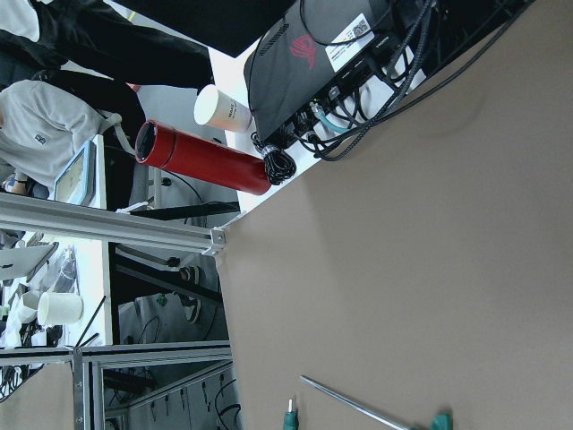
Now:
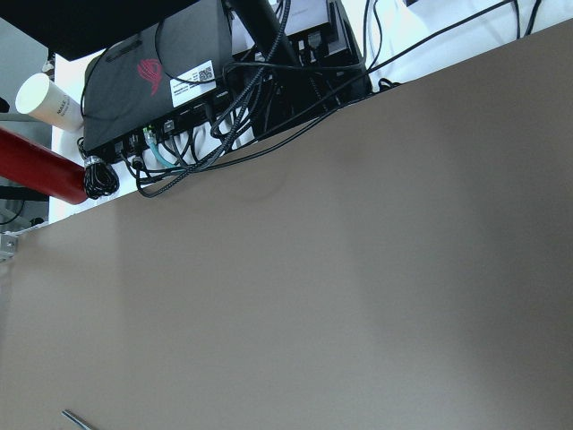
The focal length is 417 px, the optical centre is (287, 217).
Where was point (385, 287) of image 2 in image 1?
out of view
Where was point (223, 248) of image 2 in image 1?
[426, 192]
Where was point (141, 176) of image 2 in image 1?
[319, 148]
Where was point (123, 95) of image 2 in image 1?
[283, 79]
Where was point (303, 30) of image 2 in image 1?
out of view
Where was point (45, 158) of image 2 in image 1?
[228, 155]
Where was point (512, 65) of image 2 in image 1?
out of view
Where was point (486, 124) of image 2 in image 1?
out of view
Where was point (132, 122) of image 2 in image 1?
[298, 100]
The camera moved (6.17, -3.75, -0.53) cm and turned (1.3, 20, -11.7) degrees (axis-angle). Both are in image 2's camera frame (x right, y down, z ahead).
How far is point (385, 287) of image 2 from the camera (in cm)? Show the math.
In image 1: out of view, so can't triangulate
Estimated depth ≈ 39.4 cm
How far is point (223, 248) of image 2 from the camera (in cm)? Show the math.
In image 1: (426, 192)
Lens distortion: small
Without the rotation = (426, 192) rotated by (-1.3, -20, 11.7) degrees = (278, 215)
Shift in x = 278 - 223 = 55 px
Pixels from centre = 278 - 287 = -9 px
Depth = (focal length · move right - pixels from centre · move ahead) / shift = (417 · 6.17 - (-9) · (-0.53)) / 55 = (2572.89 - 4.77) / 55 = 2568.12 / 55 = 46.7 cm
